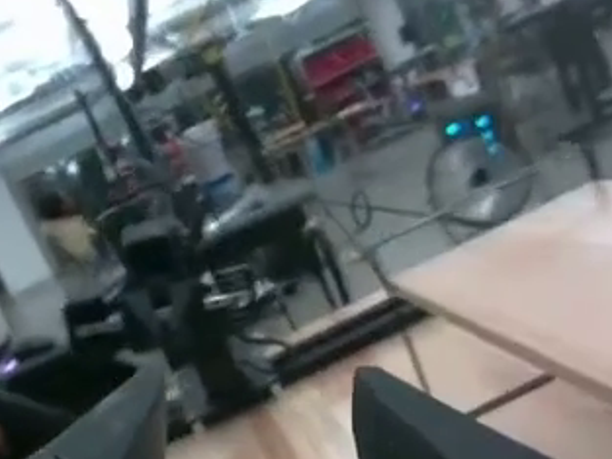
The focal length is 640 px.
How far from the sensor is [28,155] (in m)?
4.171

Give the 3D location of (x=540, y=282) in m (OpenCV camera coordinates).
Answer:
(0.142, 0.034, 0.421)

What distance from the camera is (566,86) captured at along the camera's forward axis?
4.644 m

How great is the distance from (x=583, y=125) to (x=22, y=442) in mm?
4405

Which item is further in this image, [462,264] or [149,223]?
[149,223]

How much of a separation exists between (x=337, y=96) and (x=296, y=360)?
12.533 ft

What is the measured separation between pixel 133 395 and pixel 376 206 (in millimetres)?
4339

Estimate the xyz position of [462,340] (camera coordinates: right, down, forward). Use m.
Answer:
(0.165, 0.123, 0.719)

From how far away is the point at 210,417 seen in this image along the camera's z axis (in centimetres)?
74.9

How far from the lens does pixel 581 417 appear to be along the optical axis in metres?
0.514

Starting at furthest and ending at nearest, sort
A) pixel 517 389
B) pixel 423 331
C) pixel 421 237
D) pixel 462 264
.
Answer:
pixel 421 237 → pixel 423 331 → pixel 517 389 → pixel 462 264

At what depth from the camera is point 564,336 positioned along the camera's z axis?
0.337m

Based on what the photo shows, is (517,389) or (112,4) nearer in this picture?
(517,389)

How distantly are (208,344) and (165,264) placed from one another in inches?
7.80

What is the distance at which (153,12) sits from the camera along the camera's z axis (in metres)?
4.164

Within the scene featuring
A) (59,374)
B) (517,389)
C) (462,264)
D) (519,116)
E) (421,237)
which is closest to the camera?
(462,264)

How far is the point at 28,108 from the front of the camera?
13.620 feet

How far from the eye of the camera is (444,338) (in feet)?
2.414

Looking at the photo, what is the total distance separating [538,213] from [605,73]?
182.14 inches

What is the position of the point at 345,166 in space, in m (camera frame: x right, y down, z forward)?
(0.239, -0.419, 4.502)

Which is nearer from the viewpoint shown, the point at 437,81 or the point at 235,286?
the point at 235,286

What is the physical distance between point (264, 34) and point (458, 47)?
129.8 centimetres

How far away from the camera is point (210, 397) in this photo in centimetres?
76.8
